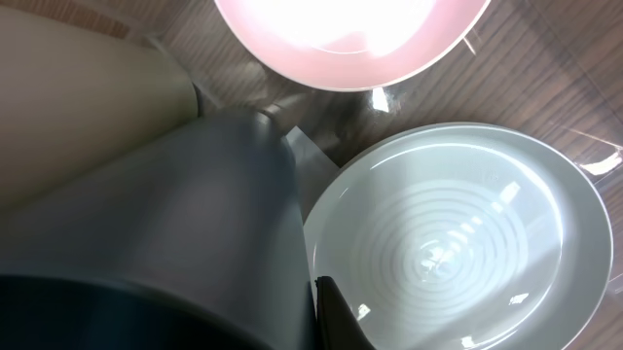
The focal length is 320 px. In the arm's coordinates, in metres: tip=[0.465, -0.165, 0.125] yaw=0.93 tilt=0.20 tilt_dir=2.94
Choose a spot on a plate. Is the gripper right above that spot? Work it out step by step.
Plate: at (345, 45)
Where the gripper would land: (325, 189)
Error right in the picture ≈ 0.008 m
Error up in the picture ≈ 0.081 m
Picture right, in the arm's axes = (cos(yaw), sin(yaw)) = (cos(0.93), sin(0.93)) = (0.598, 0.802)
Picture up, in the arm's axes = (-sin(yaw), cos(yaw)) = (-0.802, 0.598)
Move = error right × picture right + error up × picture up = 0.008 × (0.598, 0.802) + 0.081 × (-0.802, 0.598) = (-0.060, 0.055) m
Goal = tip + move = (0.465, -0.165) + (-0.060, 0.055) = (0.405, -0.110) m
Distance to move = √((-0.060)² + 0.055²) = 0.081 m
Lined up (within 0.02 m)? 0.081 ≥ 0.02, so no
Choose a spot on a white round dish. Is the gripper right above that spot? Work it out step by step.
White round dish: at (459, 234)
Where the gripper would land: (325, 189)
Error right in the picture ≈ 0.088 m
Error up in the picture ≈ -0.036 m
Picture right, in the arm's axes = (cos(yaw), sin(yaw)) = (cos(0.93), sin(0.93)) = (0.598, 0.802)
Picture up, in the arm's axes = (-sin(yaw), cos(yaw)) = (-0.802, 0.598)
Move = error right × picture right + error up × picture up = 0.088 × (0.598, 0.802) + (-0.036) × (-0.802, 0.598) = (0.081, 0.049) m
Goal = tip + move = (0.465, -0.165) + (0.081, 0.049) = (0.546, -0.116) m
Distance to move = √(0.081² + 0.049²) = 0.095 m
Lined up (within 0.02 m)? 0.095 ≥ 0.02, so no
